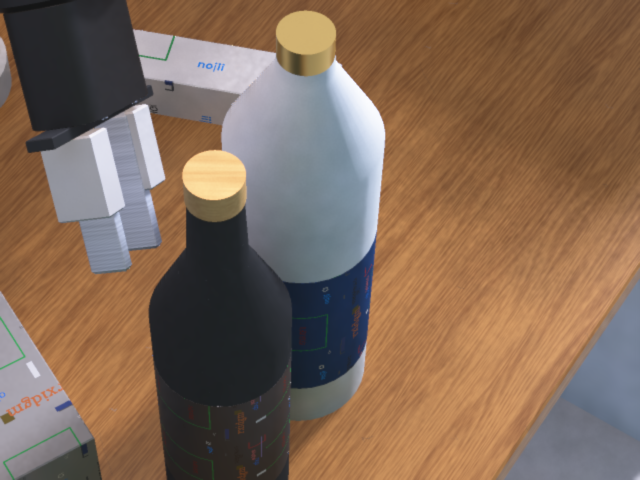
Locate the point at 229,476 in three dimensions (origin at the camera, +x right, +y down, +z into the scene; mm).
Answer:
(-52, 136, 912)

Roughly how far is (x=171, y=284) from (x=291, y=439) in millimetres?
228

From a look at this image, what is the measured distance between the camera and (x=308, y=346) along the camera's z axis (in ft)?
3.099

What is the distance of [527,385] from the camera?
1.035m

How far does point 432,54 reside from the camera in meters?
1.206

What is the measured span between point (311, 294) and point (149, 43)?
1.078 feet

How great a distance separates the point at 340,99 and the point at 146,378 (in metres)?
0.298

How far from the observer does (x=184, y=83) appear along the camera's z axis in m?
1.131

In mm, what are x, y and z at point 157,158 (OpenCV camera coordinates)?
(-86, -43, 842)

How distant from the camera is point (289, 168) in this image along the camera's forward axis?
82.1 centimetres

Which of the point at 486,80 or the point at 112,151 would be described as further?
the point at 486,80

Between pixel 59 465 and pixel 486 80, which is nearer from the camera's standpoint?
pixel 59 465

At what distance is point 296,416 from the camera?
39.80 inches

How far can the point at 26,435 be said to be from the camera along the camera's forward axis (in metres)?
0.924

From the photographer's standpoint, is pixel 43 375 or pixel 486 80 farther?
pixel 486 80

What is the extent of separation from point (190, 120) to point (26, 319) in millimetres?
202

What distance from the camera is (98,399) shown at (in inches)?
40.19
